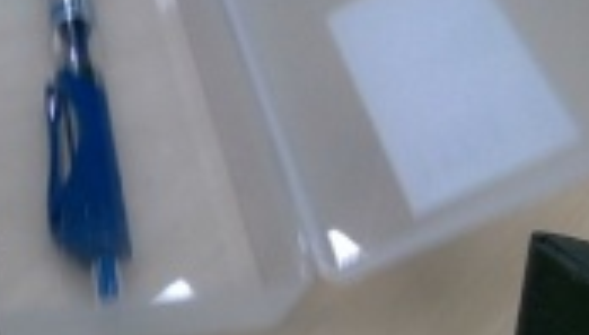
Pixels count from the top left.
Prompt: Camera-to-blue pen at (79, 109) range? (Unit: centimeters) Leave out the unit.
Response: 16.6

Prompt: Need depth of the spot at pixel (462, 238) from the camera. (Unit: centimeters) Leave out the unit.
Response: 18.7

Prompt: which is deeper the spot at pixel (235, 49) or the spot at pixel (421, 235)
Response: spot at pixel (235, 49)

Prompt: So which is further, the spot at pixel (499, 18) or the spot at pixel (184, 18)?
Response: spot at pixel (184, 18)

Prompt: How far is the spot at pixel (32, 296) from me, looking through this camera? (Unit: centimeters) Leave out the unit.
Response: 14.1

